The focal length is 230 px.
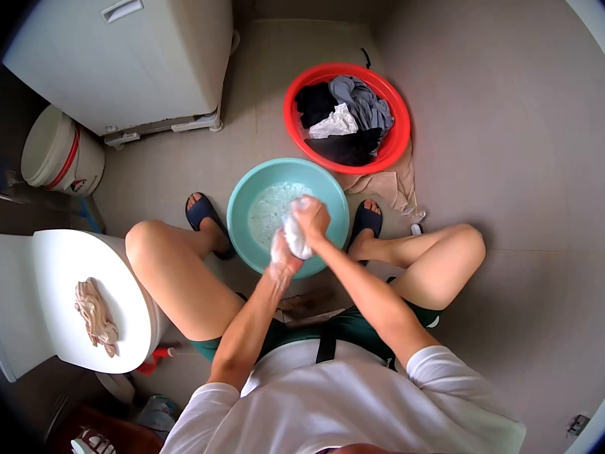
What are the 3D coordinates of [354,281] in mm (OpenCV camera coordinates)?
(93, 99, 404)

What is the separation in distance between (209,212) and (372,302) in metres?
0.602

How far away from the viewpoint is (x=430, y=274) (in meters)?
0.399

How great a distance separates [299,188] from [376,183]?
0.282 meters

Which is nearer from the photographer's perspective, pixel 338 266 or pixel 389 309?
pixel 389 309

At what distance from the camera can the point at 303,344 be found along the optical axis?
1.342 feet

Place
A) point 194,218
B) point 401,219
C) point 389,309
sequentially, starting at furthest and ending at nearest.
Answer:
point 401,219, point 194,218, point 389,309

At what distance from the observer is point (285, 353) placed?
399 mm

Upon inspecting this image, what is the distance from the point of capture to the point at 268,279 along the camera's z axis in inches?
17.56

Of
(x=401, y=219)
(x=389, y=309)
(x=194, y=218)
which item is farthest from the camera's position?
(x=401, y=219)

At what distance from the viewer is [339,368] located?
0.315 m

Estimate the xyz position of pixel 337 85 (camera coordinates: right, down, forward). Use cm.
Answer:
(11.9, -50.7, 71.3)

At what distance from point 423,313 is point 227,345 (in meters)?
0.407

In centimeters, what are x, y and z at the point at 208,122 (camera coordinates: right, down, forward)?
(-33.7, -36.0, 70.9)

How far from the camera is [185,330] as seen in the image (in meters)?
0.360

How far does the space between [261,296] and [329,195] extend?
1.415 feet

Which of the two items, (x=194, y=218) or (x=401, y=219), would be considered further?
(x=401, y=219)

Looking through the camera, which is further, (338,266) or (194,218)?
(194,218)

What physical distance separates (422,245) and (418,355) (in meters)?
0.283

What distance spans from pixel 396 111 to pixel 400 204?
0.359 metres

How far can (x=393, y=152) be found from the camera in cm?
75.3

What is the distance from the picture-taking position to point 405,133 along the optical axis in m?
0.730

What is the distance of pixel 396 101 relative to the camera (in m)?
0.717
